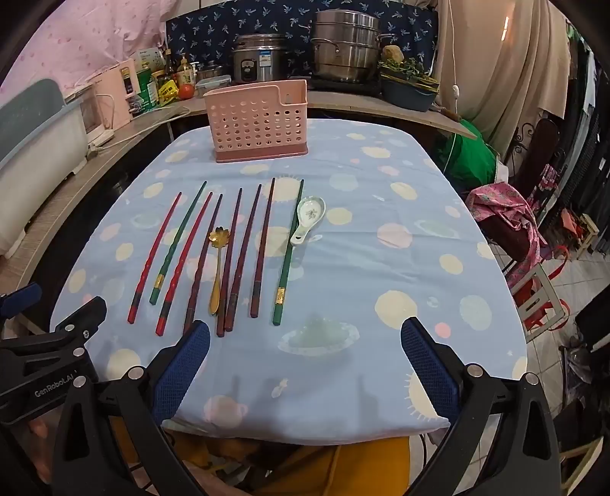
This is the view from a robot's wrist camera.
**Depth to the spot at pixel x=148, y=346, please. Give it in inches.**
7.7 in

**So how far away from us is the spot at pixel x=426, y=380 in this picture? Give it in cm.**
8.1 cm

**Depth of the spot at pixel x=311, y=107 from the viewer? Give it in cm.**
63.0 cm

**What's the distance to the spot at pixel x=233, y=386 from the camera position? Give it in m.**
0.180 m

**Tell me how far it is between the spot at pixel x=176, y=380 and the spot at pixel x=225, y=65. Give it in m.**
1.329 m

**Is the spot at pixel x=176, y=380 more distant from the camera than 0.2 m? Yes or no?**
No

